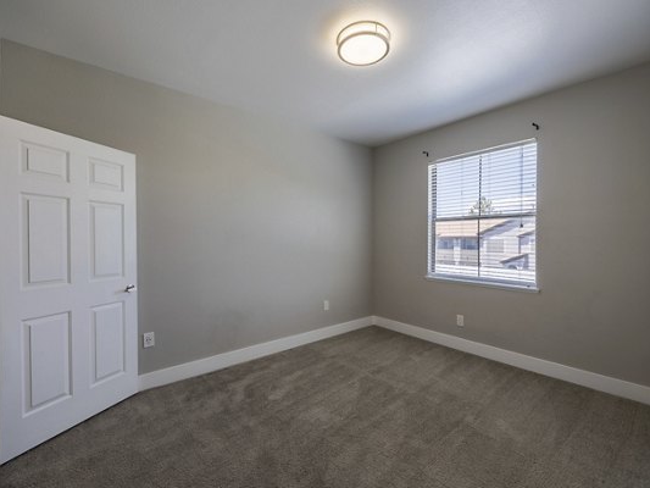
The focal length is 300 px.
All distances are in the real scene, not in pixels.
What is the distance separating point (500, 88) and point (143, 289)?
3578 millimetres

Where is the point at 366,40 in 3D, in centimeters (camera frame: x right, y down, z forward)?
(27, -131, 193)

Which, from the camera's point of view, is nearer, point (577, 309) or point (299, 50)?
point (299, 50)

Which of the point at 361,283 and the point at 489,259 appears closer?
the point at 489,259

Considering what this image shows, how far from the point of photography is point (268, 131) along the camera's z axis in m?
3.31

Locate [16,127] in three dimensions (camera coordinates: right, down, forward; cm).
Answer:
(-183, -69, 177)

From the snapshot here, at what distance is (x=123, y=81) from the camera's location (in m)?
2.46

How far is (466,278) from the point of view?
3419 mm

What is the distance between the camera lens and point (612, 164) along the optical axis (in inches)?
96.5

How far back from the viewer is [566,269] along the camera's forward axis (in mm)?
2686

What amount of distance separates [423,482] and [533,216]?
250 cm

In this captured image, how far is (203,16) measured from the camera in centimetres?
182

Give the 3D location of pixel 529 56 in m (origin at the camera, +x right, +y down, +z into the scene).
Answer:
(1.50, -1.38, 2.21)

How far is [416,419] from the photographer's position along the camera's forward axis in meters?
2.14

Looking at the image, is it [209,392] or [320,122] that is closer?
[209,392]

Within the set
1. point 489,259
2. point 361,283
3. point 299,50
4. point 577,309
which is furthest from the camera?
point 361,283

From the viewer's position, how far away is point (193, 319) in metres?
2.81

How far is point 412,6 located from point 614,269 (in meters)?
2.54

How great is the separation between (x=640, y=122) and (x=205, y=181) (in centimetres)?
366

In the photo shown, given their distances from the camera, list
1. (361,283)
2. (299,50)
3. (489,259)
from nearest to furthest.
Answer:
(299,50)
(489,259)
(361,283)

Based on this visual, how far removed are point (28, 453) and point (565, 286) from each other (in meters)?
4.12

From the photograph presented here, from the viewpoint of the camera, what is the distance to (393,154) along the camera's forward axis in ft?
13.6

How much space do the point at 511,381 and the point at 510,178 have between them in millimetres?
1947
